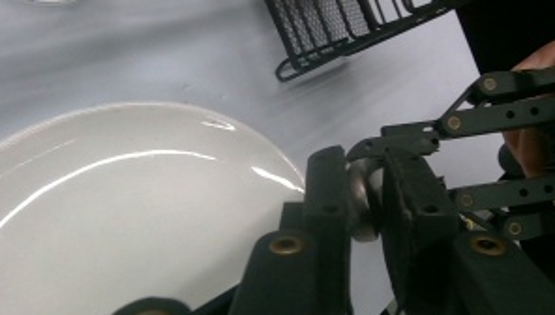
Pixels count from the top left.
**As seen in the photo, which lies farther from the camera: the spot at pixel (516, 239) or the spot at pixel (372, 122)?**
the spot at pixel (372, 122)

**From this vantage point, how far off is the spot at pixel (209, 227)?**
21.9 cm

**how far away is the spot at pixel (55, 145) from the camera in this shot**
17.5 cm

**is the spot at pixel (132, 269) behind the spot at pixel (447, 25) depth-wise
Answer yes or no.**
no

